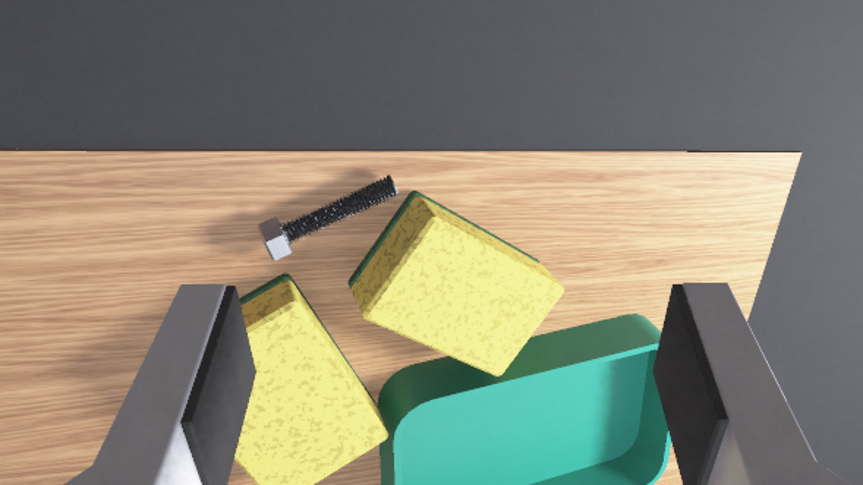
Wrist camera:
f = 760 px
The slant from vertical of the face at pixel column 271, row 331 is 90°.
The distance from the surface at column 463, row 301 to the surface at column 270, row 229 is 10.2 centimetres.
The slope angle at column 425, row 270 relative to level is 0°.
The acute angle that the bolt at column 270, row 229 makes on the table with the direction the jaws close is 17°.
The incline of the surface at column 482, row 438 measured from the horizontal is 0°.
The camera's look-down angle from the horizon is 56°.
